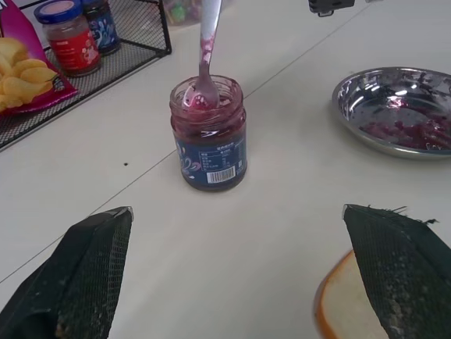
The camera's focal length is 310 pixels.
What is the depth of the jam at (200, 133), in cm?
23.1
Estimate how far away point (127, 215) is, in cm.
9.7
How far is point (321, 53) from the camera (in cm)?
41.6
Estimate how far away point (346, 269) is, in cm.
19.4
